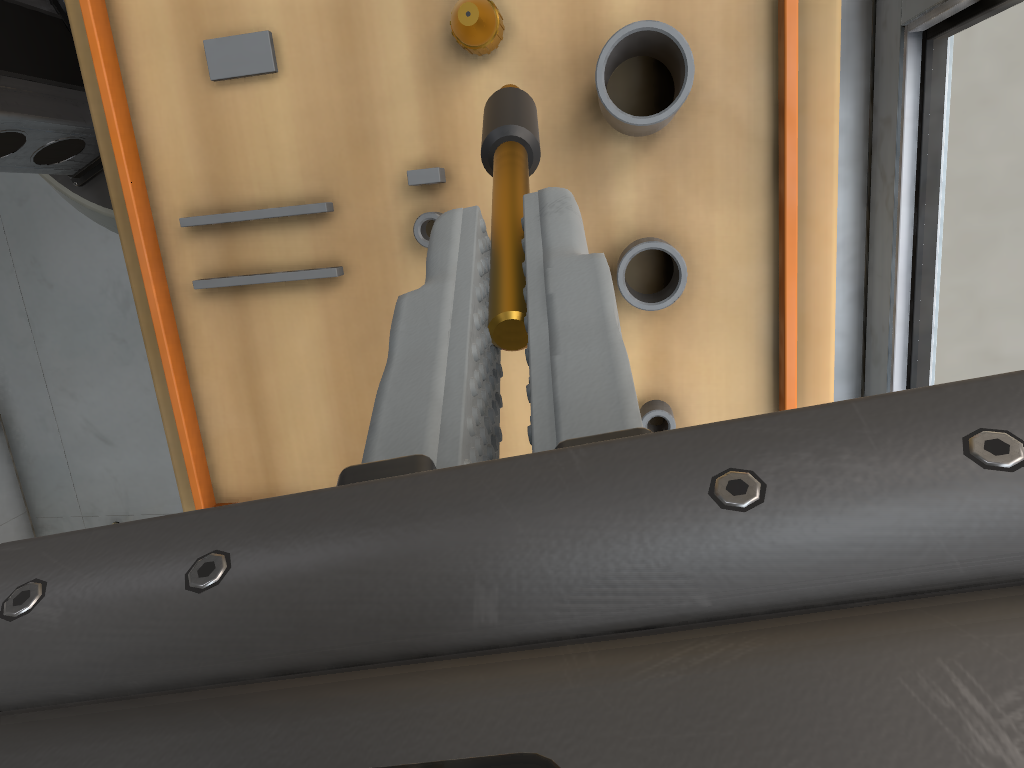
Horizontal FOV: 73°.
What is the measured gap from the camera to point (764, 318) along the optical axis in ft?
0.954

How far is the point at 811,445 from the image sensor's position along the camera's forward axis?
0.201 ft

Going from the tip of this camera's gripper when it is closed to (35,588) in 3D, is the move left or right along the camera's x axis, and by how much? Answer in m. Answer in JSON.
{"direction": "left", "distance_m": 0.049}

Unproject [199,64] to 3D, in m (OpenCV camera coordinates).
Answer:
(-0.135, -0.138, 0.297)

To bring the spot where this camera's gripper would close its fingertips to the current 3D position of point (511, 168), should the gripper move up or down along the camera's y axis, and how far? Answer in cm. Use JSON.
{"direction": "up", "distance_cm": 2.1}

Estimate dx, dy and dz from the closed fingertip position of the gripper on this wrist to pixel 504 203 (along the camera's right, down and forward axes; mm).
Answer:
(-2, -9, 4)

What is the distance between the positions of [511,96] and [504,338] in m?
0.102

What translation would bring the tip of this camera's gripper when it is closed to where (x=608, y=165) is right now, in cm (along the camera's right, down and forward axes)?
(4.0, -5.9, 13.4)

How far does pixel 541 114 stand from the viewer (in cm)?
28.3

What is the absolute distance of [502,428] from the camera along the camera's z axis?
1.052 ft

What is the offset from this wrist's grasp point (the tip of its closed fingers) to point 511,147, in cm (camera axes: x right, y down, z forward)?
(0.0, -2.9, 2.7)

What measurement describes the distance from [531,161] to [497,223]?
0.044m

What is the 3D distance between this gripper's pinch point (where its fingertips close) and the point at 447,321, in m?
0.044

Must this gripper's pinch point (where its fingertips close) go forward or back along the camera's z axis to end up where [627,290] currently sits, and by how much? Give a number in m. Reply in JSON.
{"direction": "forward", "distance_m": 0.119}

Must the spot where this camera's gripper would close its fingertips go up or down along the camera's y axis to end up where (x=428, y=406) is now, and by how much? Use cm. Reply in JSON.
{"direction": "down", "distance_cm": 3.4}

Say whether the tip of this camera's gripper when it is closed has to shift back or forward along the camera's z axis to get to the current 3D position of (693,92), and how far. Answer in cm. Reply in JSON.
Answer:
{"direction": "forward", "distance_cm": 12.3}

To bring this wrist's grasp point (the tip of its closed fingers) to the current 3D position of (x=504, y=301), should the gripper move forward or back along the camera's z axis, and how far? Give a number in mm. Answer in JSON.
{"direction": "back", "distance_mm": 26}

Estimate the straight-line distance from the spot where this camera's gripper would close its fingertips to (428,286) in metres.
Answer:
0.034

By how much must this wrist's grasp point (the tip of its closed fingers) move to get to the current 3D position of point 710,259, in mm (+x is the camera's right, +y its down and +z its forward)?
(83, -21, 138)
